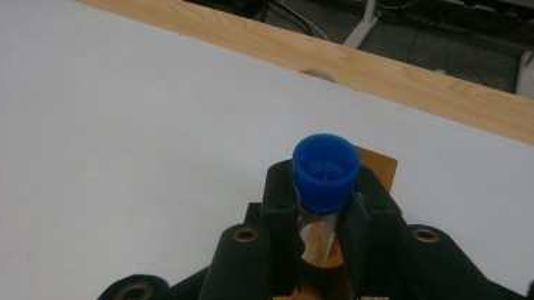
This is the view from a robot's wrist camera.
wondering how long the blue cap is approx. 22 mm
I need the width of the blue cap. approx. 15 mm
